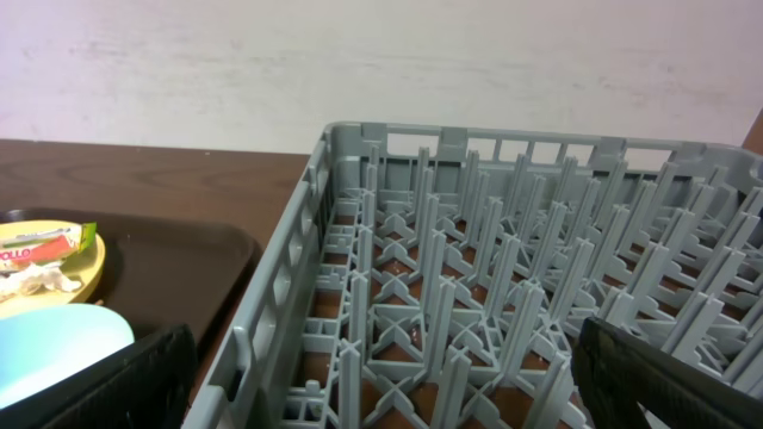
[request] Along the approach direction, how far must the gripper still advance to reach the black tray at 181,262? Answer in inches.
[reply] about 9.6 in
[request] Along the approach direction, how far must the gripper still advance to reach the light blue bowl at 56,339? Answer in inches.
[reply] about 4.8 in
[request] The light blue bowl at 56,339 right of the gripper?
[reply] no
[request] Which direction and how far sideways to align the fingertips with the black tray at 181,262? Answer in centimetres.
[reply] left 19.1 cm
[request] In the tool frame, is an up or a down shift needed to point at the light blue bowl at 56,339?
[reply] down
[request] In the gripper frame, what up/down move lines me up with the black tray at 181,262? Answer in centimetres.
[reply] down 12.7 cm
